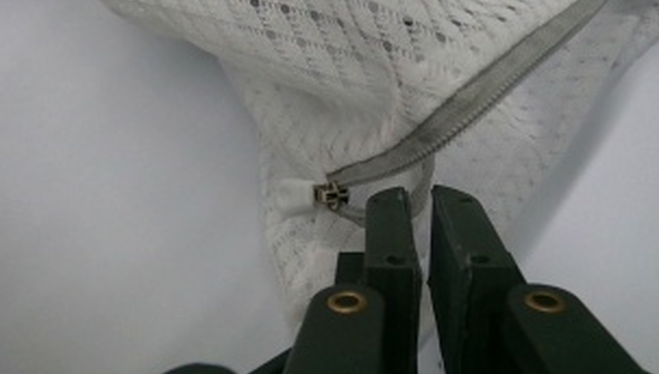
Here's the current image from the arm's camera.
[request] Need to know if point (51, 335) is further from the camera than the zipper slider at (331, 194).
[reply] yes
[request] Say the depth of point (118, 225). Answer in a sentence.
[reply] From where the picture was taken, point (118, 225) is about 0.158 m away.
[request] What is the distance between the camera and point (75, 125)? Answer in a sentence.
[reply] Point (75, 125) has a depth from the camera of 0.190 m.
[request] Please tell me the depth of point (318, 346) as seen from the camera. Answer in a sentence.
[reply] Seen from the camera, point (318, 346) lies at a depth of 0.060 m.
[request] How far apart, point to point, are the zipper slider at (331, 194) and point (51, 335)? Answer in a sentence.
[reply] Point (51, 335) lies at a distance from the zipper slider at (331, 194) of about 0.094 m.
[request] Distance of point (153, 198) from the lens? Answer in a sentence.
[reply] Point (153, 198) has a depth from the camera of 0.161 m.
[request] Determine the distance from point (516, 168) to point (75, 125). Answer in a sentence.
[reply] Point (516, 168) and point (75, 125) are 0.163 m apart.
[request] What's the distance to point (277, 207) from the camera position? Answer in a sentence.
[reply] The estimated depth of point (277, 207) from the camera is 0.134 m.
